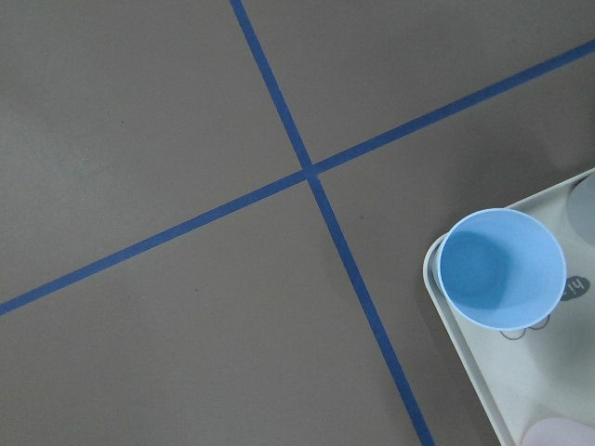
At which pixel can you see a light-blue cup, and how far away, in centimeters? Return JSON. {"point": [500, 268], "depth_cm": 33.7}
Is the point at <175, 206> or the cream tray at <510, 383> the nearer one? Return JSON. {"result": "cream tray at <510, 383>"}
Distance, the table at <185, 139> to the point at <482, 171> in centimeters? Return JSON. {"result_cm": 26.4}
